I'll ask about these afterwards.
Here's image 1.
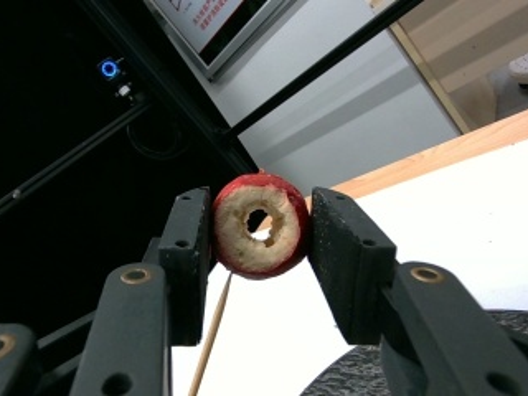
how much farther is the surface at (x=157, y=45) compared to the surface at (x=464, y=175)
~3.4 ft
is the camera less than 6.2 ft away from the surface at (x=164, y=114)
Yes
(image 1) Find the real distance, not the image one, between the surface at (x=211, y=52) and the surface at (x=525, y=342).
~5.4 ft
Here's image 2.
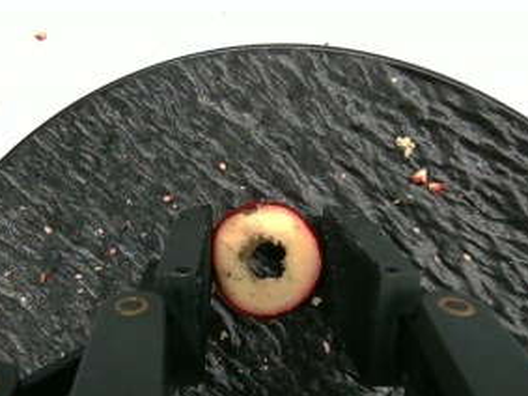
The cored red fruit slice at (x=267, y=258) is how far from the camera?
~0.3 ft
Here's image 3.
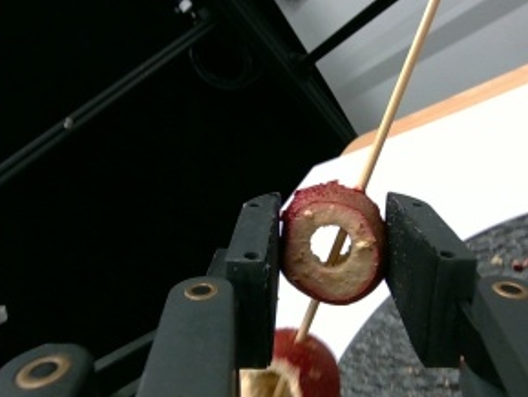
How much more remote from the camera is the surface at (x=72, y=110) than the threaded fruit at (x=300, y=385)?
~3.6 ft
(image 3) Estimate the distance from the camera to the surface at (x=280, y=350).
~0.3 ft
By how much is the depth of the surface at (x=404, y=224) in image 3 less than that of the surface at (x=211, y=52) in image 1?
4.8 ft
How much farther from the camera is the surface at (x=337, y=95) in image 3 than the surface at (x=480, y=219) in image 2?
5.3 ft
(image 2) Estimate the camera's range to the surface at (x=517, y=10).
~0.5 ft
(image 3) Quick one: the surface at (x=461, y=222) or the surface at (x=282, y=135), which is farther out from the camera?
The surface at (x=282, y=135)
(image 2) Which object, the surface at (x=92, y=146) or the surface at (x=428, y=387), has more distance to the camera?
The surface at (x=92, y=146)
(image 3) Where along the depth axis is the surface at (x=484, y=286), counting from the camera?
~0.2 ft
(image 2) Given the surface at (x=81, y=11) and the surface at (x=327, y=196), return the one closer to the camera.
The surface at (x=327, y=196)
